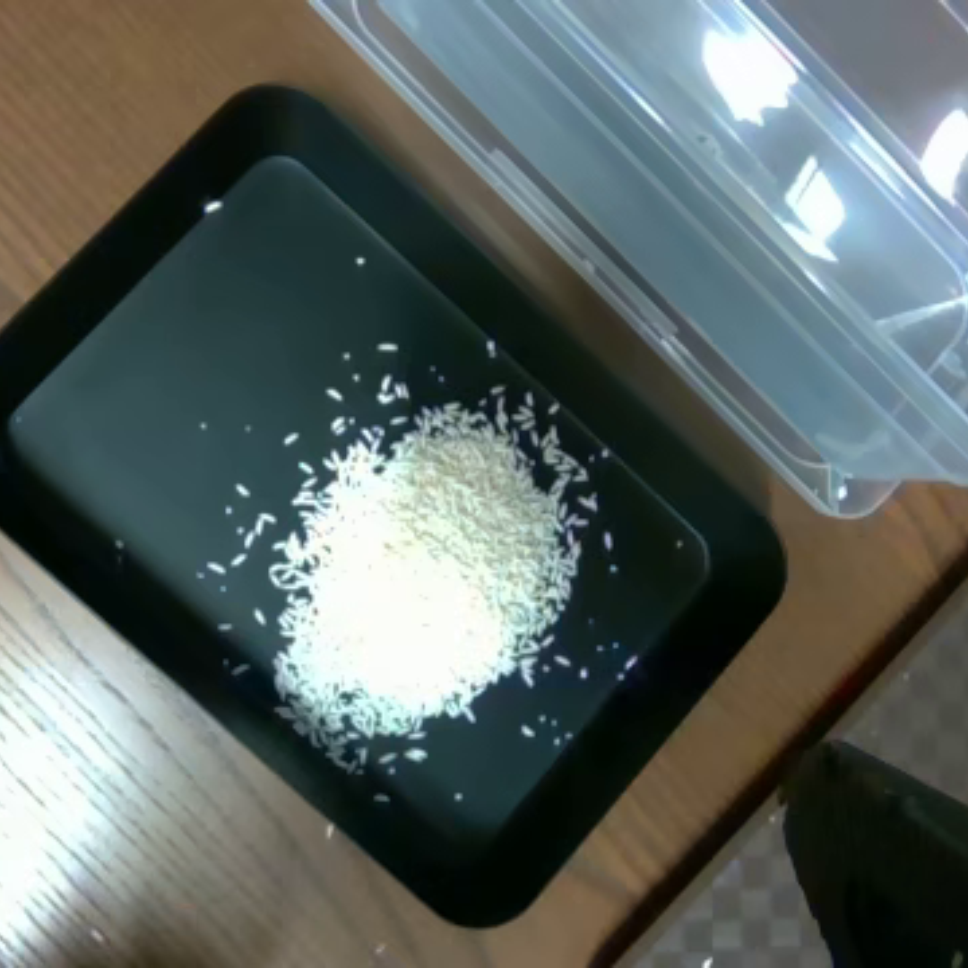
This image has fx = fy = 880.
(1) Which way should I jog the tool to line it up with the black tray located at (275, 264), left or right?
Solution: To grasp the black tray located at (275, 264), the jaws have to slide left.
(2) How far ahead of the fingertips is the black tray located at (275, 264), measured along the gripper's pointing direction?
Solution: Along where the gripper points, the separation between its tips and the black tray located at (275, 264) is 281 mm.
